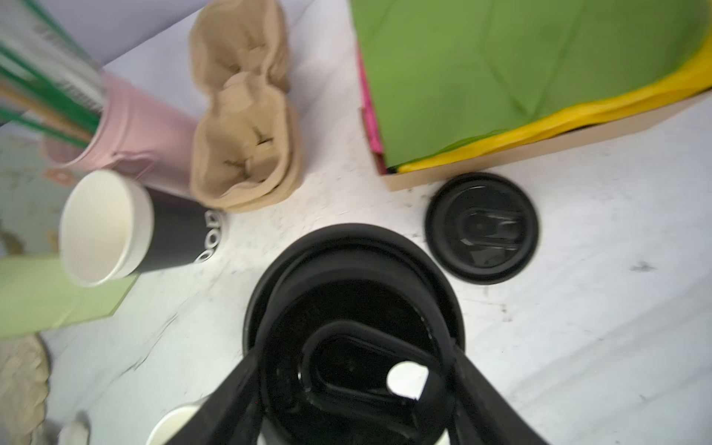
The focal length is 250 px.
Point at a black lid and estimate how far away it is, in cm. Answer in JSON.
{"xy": [480, 218], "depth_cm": 20.3}
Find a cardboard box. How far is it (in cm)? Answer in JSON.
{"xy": [597, 133], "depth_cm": 17.8}
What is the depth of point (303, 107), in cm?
28.7
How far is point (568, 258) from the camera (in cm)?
19.7
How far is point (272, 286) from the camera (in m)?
0.098
